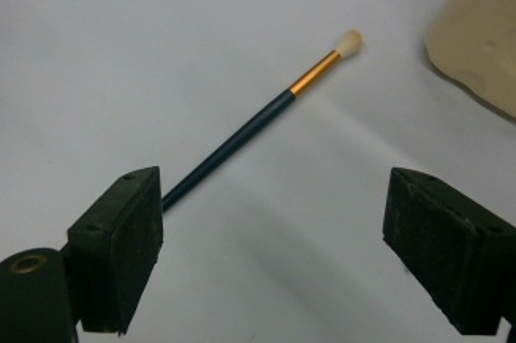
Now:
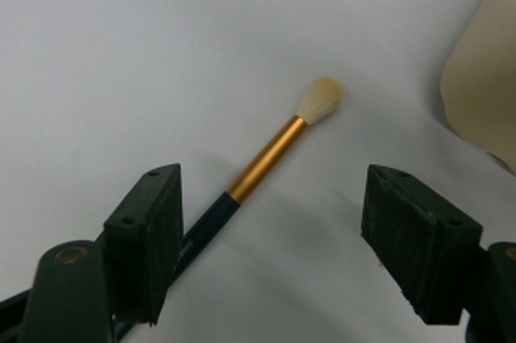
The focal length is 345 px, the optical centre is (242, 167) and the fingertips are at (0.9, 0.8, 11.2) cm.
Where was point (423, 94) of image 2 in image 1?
[414, 49]
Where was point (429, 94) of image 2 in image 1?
[418, 48]
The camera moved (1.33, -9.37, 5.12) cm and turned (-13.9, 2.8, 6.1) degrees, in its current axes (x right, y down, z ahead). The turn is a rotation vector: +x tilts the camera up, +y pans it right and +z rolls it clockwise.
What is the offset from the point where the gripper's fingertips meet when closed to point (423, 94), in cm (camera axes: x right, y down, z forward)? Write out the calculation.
Same point in image 1: (414, 49)
Lens distortion: small
With the camera's turn undone = (414, 49) rotated by (13.9, -2.8, -6.1) degrees = (395, -70)
Disparity in y = -70 − 94 = -164 px
Pixels from centre = -70 − 167 = -237 px
Depth = (focal length × move down − pixels from centre × move ahead) / disparity = (345 × (-9.37) − (-237) × 5.12) / (-164) = (-3232.65 − (-1213.44)) / (-164) = -2019.21 / (-164) = 12.3 cm
Right of the camera = (x − centre x) × depth / focal length = (423 − 242) × 12.3 / 345 = 6.5 cm
Down from the camera = (y − centre y) × depth / focal length = (94 − 167) × 12.3 / 345 = -2.6 cm
From the fingertips = (right, down, depth) − fingertips = (6.5, -2.6, 12.3) − (0.9, 0.8, 11.2) = (5.6, -3.4, 1.1) cm
Is that point where the fingertips would close? no
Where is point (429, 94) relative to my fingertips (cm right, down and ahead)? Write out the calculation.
Same point in image 1: (418, 48)
Lens distortion: small
With the camera's turn undone = (418, 48) rotated by (13.9, -2.8, -6.1) degrees = (399, -72)
Disparity in y = -72 − 94 = -166 px
Pixels from centre = -72 − 167 = -239 px
Depth = (focal length × move down − pixels from centre × move ahead) / disparity = (345 × (-9.37) − (-239) × 5.12) / (-166) = (-3232.65 − (-1223.68)) / (-166) = -2008.97 / (-166) = 12.1 cm
Right of the camera = (x − centre x) × depth / focal length = (429 − 242) × 12.1 / 345 = 6.6 cm
Down from the camera = (y − centre y) × depth / focal length = (94 − 167) × 12.1 / 345 = -2.6 cm
From the fingertips = (right, down, depth) − fingertips = (6.6, -2.6, 12.1) − (0.9, 0.8, 11.2) = (5.7, -3.4, 0.9) cm
Is that point where the fingertips would close? no
